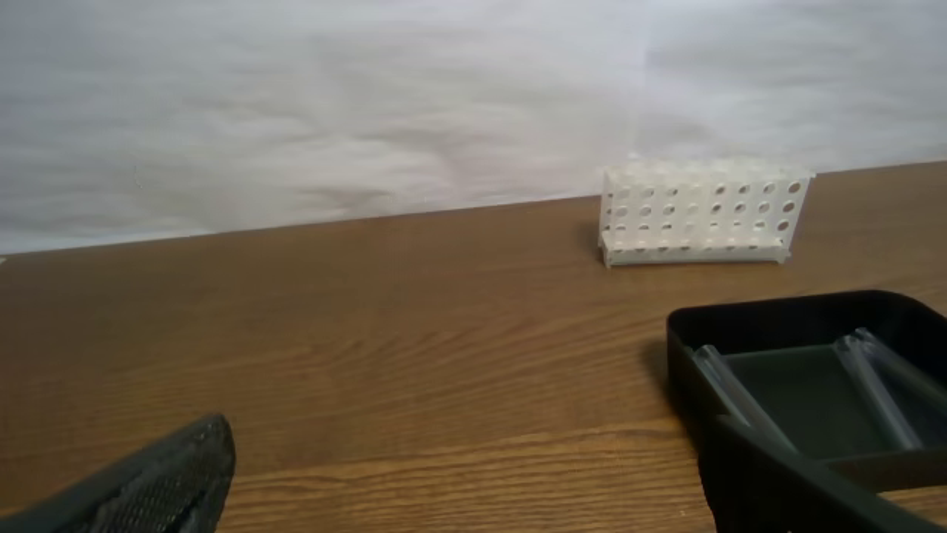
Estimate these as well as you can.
Question: What depth would a depth sensor at the camera report for the white rack at column 691, row 212?
Options: 46.5 centimeters | 89.0 centimeters | 170.4 centimeters
Answer: 46.5 centimeters

Question: how big is the white rack at column 691, row 212 lengthwise
Options: 18.7 centimeters | 26.7 centimeters
Answer: 18.7 centimeters

Question: What gripper opening do I need for the white rack at column 691, row 212?
Options: 10.0 centimeters | 4.6 centimeters
Answer: 10.0 centimeters

